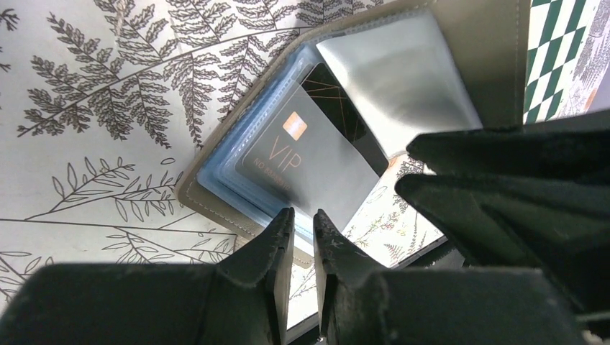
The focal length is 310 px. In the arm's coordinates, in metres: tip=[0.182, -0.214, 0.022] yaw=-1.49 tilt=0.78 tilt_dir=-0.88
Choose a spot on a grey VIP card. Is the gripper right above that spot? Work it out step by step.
Grey VIP card: pixel (299, 161)
Where the gripper would land: (298, 212)
Gap right in the picture ≈ 0.000 m
Gap up in the picture ≈ 0.027 m
Picture right, in the arm's axes = (cos(yaw), sin(yaw)) = (cos(-1.49), sin(-1.49)) = (0.081, -0.997)
Picture up, in the arm's axes = (-sin(yaw), cos(yaw)) = (0.997, 0.081)
Move = gap right · picture right + gap up · picture up = 0.000 · (0.081, -0.997) + 0.027 · (0.997, 0.081) = (0.027, 0.002) m
New position = tip + move = (0.182, -0.214) + (0.027, 0.002) = (0.209, -0.212) m
Length of the move = √(0.027² + 0.002²) = 0.027 m
Lined up (within 0.02 m)? 0.027 ≥ 0.02, so no
